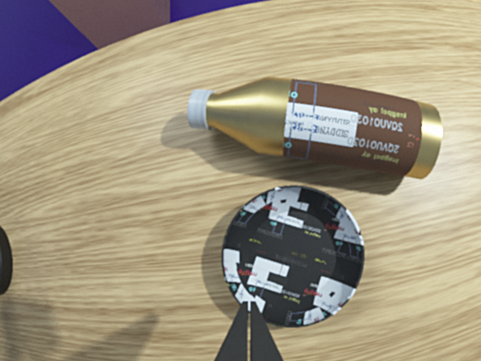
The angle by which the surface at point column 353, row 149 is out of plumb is 38°.
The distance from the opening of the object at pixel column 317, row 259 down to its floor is 21 millimeters.
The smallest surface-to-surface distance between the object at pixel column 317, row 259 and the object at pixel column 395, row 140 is 18 millimeters.
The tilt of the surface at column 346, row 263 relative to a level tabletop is 48°.
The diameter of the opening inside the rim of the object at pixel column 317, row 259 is 94 millimeters.
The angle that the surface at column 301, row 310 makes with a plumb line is 40°.
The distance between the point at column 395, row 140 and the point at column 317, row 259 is 100 millimeters.
